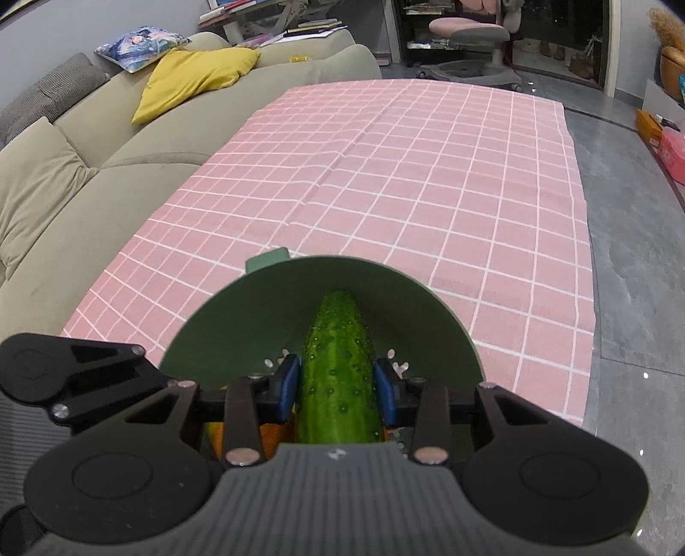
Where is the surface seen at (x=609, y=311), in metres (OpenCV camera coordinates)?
(0.687, 0.060, 0.599)

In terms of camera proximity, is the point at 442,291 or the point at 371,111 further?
the point at 371,111

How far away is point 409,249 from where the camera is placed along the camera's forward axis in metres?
0.307

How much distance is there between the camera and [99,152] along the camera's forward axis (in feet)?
2.675

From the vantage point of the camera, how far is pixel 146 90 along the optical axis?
898mm

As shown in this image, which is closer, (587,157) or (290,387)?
(290,387)

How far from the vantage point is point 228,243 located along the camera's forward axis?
0.369 metres

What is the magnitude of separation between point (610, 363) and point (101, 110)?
1.750 m

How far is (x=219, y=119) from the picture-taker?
69.0 cm

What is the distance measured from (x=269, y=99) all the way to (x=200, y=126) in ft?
0.643

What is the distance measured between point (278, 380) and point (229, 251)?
0.282 metres

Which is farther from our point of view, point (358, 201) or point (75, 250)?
point (75, 250)

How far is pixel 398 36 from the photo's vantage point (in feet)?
5.991

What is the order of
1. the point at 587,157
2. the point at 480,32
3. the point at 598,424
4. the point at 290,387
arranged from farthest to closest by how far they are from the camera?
1. the point at 480,32
2. the point at 587,157
3. the point at 598,424
4. the point at 290,387

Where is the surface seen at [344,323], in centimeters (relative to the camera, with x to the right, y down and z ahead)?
(0.3, 1.8, 16.0)

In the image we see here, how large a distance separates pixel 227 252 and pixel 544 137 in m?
0.511

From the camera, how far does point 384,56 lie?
2035mm

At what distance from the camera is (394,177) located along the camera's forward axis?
1.266 ft

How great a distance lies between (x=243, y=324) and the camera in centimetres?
22.6

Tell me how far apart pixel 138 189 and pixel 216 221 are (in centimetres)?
33.1

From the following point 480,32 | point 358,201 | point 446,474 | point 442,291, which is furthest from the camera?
point 480,32

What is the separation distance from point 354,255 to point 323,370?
0.202 m

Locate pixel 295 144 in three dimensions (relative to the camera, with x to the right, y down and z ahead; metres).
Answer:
(-0.074, -0.241, 0.499)
